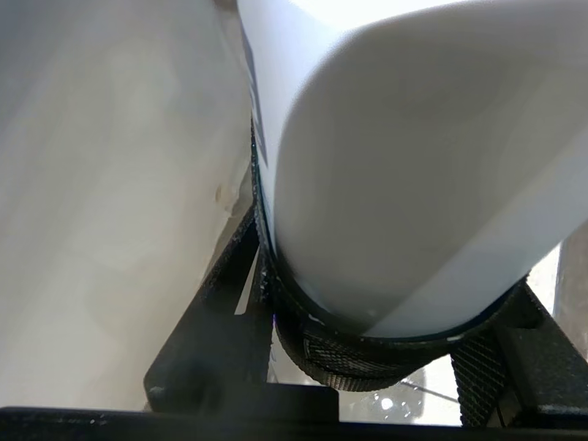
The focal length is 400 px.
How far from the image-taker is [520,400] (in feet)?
0.219

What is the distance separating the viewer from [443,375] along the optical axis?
32.6 cm

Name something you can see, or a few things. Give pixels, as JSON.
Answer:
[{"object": "white cleaner bottle", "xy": [419, 183]}]

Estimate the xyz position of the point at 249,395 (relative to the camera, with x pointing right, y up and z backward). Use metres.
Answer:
(-0.007, -0.029, -0.065)

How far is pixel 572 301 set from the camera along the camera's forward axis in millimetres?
329

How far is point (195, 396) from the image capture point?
0.068 m

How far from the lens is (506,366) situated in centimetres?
7.2

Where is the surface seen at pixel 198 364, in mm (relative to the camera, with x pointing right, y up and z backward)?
(-17, -26, -72)

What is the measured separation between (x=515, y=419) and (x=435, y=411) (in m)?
0.287

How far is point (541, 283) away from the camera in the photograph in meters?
0.355

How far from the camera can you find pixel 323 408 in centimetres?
6.3

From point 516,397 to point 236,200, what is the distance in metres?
0.315

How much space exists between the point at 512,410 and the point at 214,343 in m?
0.057

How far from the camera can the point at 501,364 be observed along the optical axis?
7.3cm
